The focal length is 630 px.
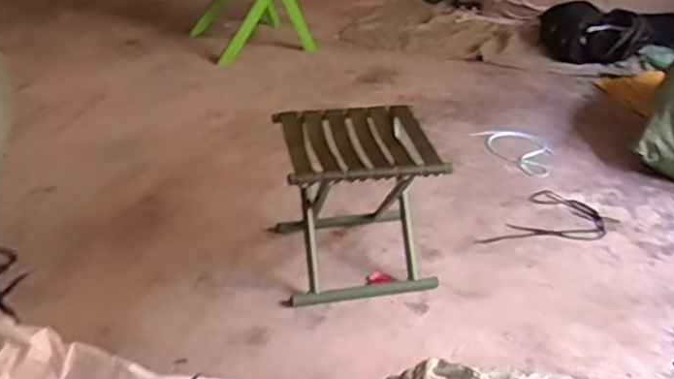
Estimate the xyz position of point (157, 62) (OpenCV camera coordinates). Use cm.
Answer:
(-63.3, -45.4, 226.9)

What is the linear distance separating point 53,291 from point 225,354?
0.39 meters

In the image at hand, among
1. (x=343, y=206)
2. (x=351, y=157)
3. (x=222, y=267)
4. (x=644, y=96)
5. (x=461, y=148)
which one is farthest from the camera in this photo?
(x=644, y=96)

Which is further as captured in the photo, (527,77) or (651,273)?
(527,77)

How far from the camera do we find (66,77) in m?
2.16

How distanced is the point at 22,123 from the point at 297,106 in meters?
0.83

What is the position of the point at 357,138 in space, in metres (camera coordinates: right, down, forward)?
(0.043, -0.106, 1.284)

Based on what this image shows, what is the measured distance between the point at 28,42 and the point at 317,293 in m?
1.54

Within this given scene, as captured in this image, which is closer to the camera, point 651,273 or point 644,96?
point 651,273

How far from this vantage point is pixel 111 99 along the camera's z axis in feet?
6.88

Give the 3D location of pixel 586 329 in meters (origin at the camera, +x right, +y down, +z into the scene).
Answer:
(0.504, 0.281, 1.264)

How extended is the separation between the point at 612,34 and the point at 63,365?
7.821 ft

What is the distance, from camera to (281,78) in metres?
2.25

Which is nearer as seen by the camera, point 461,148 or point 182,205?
point 182,205

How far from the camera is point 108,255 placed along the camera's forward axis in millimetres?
1412

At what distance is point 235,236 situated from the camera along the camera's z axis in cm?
147.7

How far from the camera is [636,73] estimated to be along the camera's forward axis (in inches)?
98.35

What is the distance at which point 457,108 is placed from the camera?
2.17m

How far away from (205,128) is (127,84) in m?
0.38

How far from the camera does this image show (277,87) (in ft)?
7.15

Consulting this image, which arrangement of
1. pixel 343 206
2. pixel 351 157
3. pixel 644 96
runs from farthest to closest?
1. pixel 644 96
2. pixel 343 206
3. pixel 351 157

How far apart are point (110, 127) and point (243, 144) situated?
0.45 m

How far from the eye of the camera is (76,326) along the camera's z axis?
122.7cm
